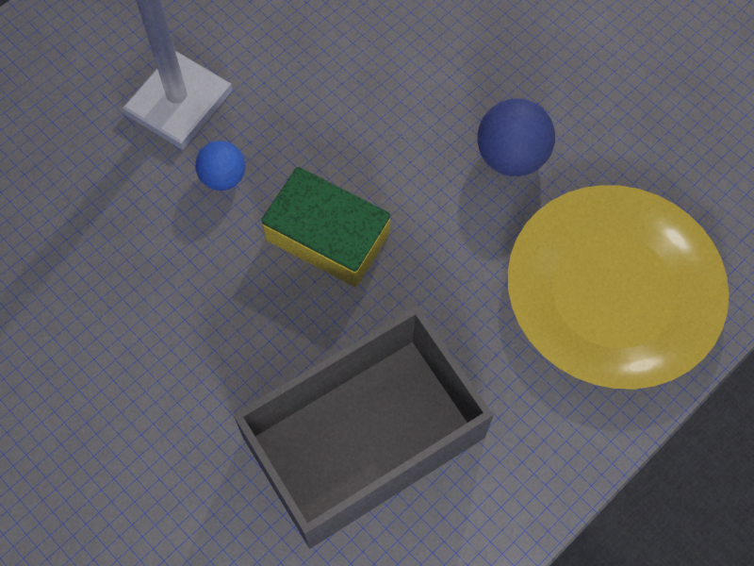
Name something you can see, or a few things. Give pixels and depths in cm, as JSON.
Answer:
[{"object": "ball", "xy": [516, 137], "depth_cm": 91.3}, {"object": "plate", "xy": [617, 287], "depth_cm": 92.5}]

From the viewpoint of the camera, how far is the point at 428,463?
2.719 ft

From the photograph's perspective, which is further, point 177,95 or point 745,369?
point 745,369

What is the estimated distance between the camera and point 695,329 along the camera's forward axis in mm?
901

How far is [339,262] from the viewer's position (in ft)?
2.935

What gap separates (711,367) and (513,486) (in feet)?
0.637

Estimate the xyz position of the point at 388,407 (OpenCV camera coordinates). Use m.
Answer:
(0.009, 0.100, 0.884)

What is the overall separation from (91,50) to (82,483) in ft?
1.327

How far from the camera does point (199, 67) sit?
993mm

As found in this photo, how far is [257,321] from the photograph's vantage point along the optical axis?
3.002 feet

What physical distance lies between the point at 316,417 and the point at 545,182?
11.45 inches

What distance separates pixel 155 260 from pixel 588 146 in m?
0.394

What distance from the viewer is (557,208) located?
0.938 m

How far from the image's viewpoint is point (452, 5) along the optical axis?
1039 mm

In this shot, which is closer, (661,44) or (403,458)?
(403,458)

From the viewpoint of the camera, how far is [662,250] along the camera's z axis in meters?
0.936

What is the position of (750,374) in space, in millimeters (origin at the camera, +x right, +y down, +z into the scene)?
(588, 144, 1727)

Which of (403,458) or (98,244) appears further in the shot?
(98,244)
